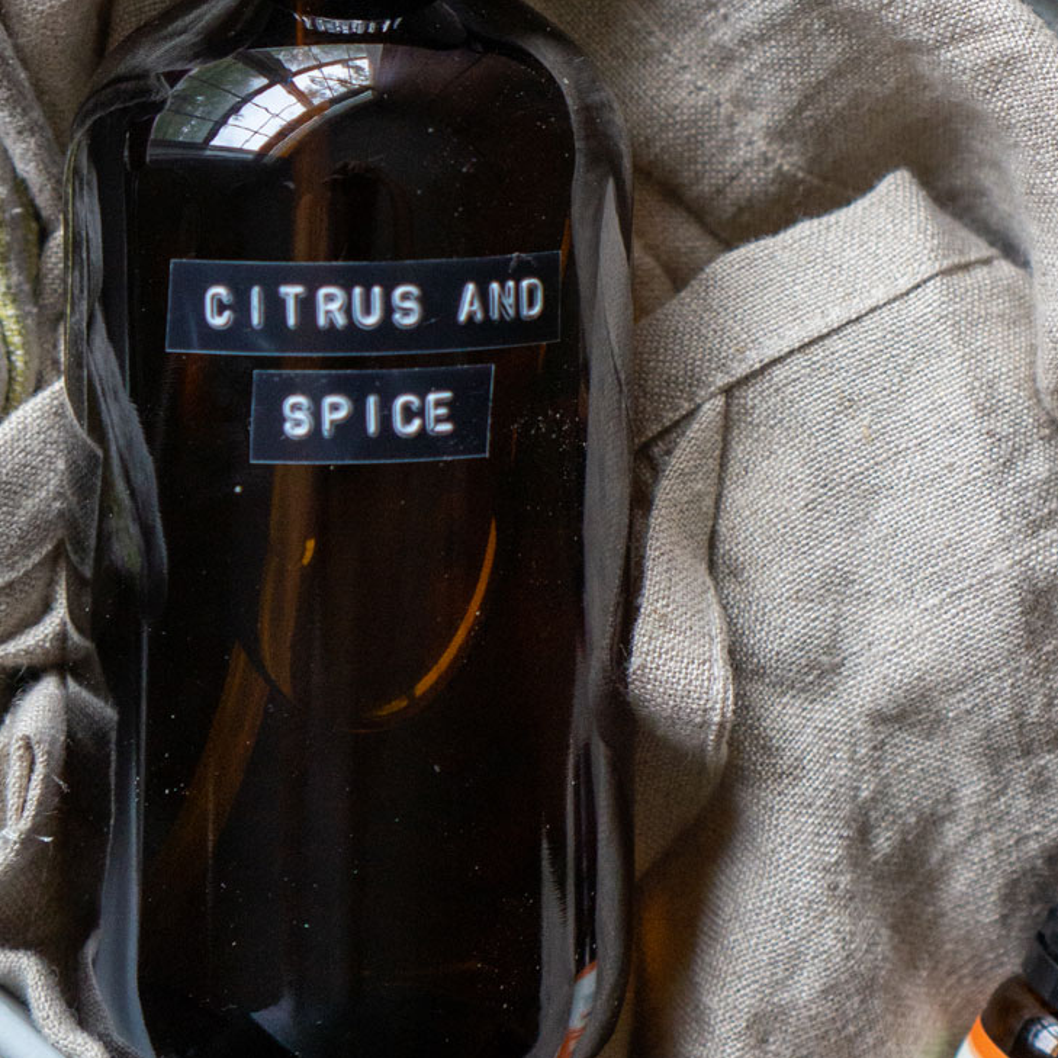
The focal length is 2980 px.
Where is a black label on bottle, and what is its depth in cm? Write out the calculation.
Pixel: (369, 308)
Edges: (170, 312), (562, 302)
Size in pixels = √((562 − 170)² + (312 − 302)²) = 392 px
Actual size ≈ 4.0 cm
Depth = focal length × actual size ÷ size in pixels = 2980 × 4.0 ÷ 392 = 30.4 cm
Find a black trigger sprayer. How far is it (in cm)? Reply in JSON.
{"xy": [402, 145], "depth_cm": 30.6}
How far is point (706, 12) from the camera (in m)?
0.36
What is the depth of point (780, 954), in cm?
34.5
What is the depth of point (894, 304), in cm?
35.5
